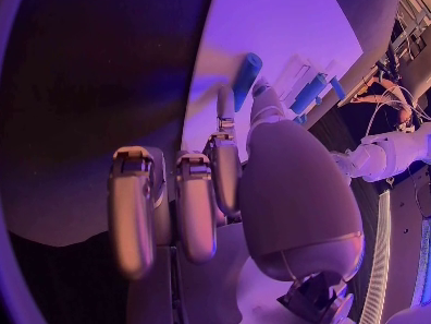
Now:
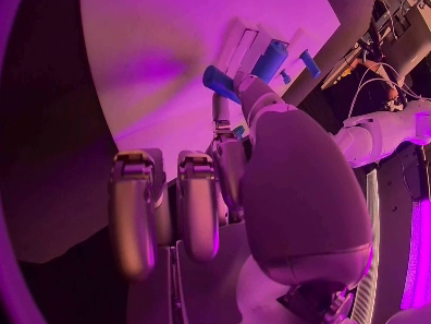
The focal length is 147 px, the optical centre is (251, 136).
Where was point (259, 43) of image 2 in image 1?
[308, 75]
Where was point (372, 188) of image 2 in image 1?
[385, 206]
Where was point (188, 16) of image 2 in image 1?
[268, 52]
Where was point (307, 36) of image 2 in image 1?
[338, 65]
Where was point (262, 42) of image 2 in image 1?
[311, 74]
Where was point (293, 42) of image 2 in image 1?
[328, 71]
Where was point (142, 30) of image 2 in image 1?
[237, 57]
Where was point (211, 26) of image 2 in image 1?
[279, 60]
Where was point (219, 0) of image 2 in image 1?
[289, 42]
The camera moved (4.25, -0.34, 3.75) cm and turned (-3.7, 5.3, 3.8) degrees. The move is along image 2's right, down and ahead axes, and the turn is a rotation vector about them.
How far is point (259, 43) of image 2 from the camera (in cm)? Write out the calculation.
Match in image 1: (308, 75)
Lens distortion: too large to triangulate
Estimated depth: about 13.0 cm
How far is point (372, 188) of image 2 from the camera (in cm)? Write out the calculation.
Match in image 1: (385, 206)
Lens distortion: too large to triangulate
Estimated depth: about 244.6 cm
